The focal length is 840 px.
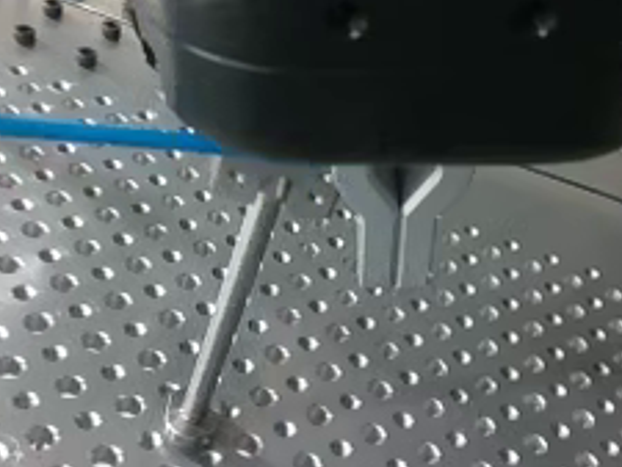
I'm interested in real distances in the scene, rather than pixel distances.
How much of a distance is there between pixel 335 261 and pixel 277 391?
0.074 m

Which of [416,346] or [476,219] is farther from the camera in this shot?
[476,219]

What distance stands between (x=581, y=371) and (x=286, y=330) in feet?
0.407

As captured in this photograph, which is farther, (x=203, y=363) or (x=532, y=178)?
(x=532, y=178)

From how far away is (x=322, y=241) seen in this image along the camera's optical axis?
355 millimetres

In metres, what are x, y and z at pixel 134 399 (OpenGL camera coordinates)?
(-0.057, -0.054, -0.275)

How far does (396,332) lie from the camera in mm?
327

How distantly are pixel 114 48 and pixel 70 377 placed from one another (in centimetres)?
19.9

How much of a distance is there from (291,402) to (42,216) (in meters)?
0.119

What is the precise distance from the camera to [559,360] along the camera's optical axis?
13.45 inches

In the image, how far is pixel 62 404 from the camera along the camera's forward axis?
265mm

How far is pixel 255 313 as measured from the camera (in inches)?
12.39

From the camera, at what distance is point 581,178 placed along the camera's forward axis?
0.450 m

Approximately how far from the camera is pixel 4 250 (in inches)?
11.96

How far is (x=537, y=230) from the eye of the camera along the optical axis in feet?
1.325

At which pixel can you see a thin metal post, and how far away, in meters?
(222, 313), 0.231 meters

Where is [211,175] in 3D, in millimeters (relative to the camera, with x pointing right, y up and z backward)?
(-43, 25, -365)
